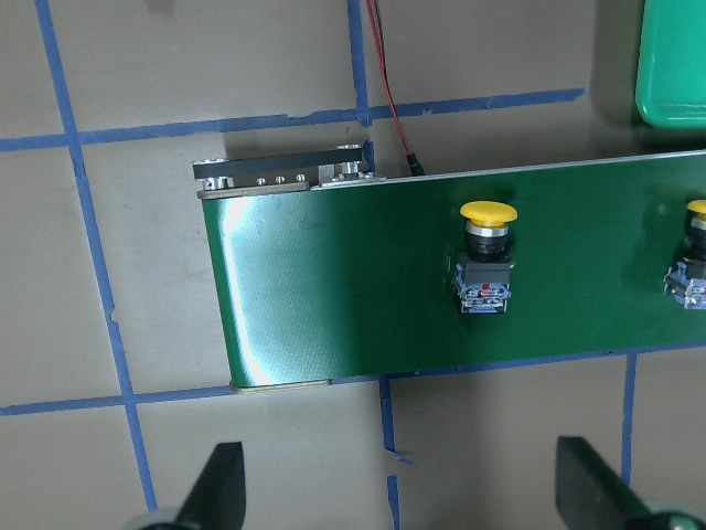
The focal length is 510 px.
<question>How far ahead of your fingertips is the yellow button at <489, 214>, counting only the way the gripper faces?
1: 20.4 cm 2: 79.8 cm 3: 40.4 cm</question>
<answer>1</answer>
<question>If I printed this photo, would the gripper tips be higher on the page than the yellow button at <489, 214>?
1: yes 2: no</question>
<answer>2</answer>
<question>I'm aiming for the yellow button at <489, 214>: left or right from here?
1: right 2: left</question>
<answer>1</answer>
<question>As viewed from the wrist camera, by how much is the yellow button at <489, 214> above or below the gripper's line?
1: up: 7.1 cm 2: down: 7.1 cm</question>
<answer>1</answer>
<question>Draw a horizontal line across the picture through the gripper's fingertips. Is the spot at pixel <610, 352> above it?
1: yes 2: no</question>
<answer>1</answer>
